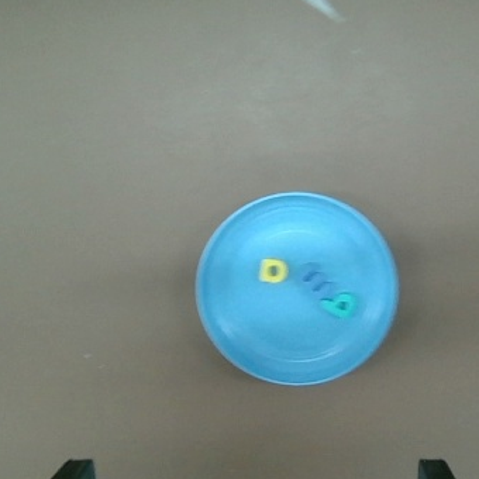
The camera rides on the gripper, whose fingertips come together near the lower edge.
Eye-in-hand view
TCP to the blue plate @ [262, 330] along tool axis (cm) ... 40.2
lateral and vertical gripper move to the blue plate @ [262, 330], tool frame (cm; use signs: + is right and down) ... [-2.2, 4.1]
